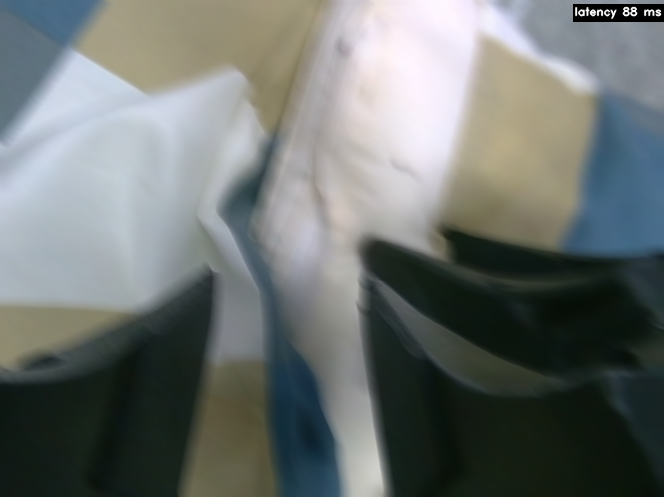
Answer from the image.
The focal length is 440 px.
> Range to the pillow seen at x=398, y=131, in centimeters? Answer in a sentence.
The depth is 19.4 centimetres.
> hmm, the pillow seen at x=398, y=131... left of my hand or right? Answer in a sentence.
It's right for the pillow seen at x=398, y=131.
